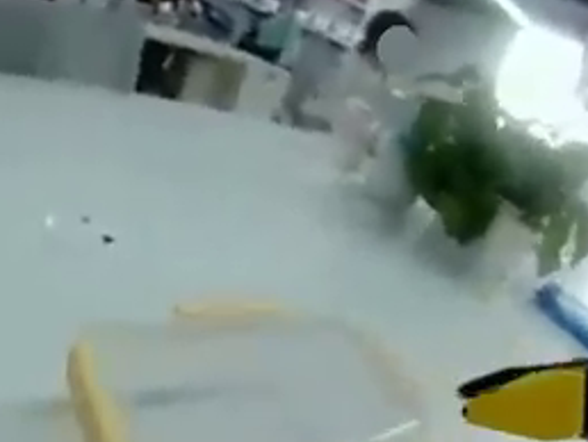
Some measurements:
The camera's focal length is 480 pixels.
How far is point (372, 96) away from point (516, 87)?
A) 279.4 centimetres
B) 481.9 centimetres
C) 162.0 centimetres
B
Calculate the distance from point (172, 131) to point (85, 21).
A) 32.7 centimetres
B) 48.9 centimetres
A
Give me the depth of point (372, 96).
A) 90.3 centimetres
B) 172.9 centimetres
A
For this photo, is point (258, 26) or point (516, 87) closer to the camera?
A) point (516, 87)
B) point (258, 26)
B
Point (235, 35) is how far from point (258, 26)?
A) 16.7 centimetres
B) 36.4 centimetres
B
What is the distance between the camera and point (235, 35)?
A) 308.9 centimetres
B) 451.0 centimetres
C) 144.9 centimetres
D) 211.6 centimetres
B
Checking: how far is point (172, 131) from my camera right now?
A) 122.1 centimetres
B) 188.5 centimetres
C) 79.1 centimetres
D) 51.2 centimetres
C
